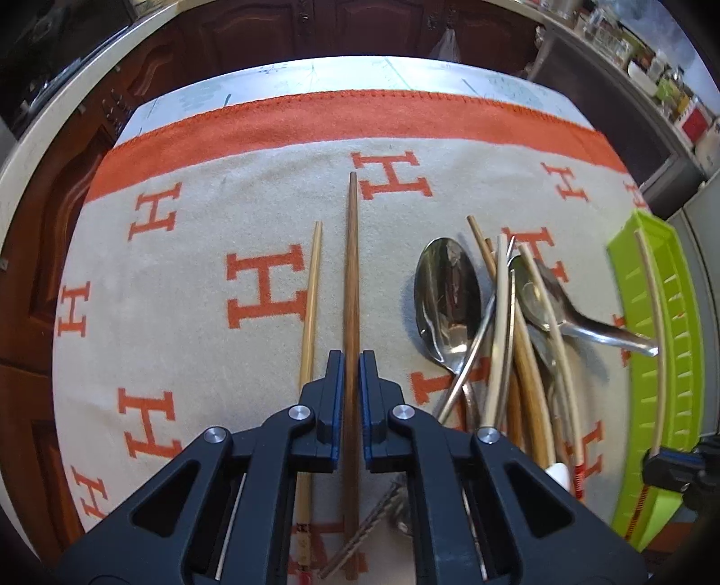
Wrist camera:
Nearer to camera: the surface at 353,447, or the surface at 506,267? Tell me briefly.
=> The surface at 353,447, it seems.
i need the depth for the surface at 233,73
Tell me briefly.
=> 24.2cm or so.
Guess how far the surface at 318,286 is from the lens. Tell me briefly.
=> That's 14.4cm.
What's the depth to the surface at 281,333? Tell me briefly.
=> It's 13.5cm away.
